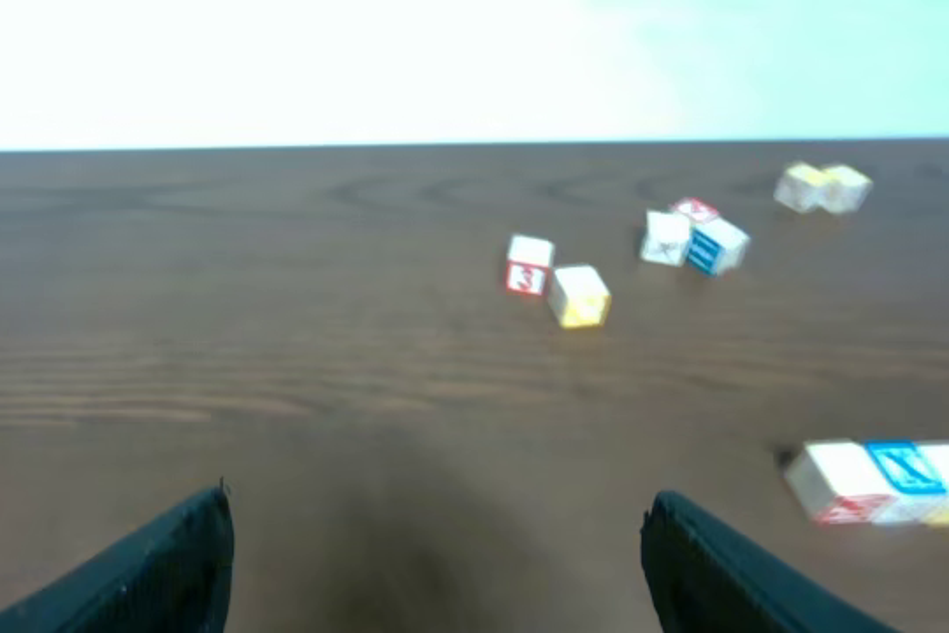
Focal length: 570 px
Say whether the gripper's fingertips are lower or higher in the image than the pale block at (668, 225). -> Lower.
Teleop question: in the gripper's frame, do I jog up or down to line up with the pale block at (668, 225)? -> Down.
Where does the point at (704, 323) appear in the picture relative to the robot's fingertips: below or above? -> Above.
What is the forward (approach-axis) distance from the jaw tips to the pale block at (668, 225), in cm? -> 36.2 centimetres.
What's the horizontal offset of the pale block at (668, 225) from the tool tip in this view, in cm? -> 17.9 centimetres right.
